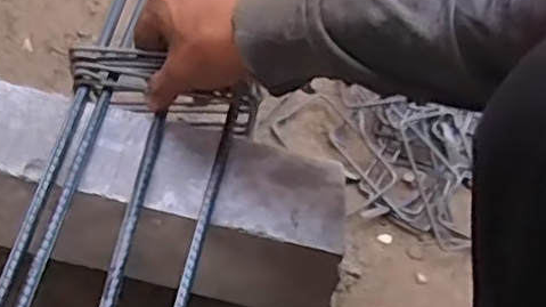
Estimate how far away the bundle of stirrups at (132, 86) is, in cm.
54.2
